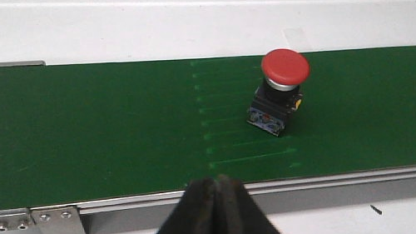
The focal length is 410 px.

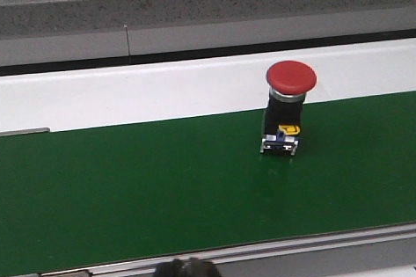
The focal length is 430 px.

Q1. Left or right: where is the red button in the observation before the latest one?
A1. right

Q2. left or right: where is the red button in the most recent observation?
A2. right

